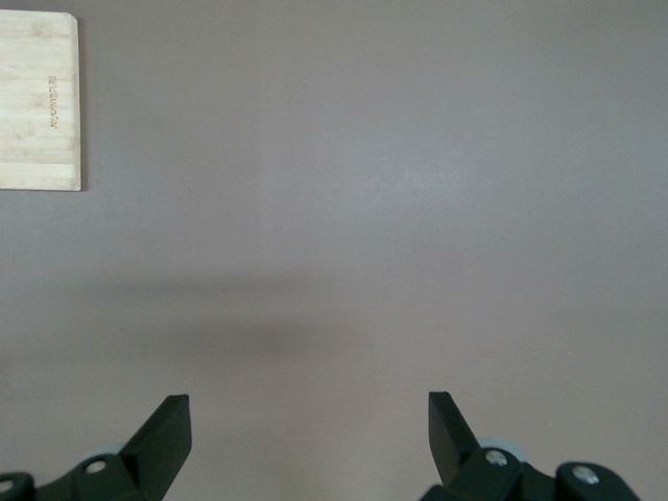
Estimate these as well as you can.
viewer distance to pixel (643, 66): 22 inches.
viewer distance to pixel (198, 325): 24 inches.
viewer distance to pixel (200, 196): 23 inches.
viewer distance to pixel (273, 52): 22 inches.
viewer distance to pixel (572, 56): 22 inches.
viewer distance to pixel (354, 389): 24 inches.
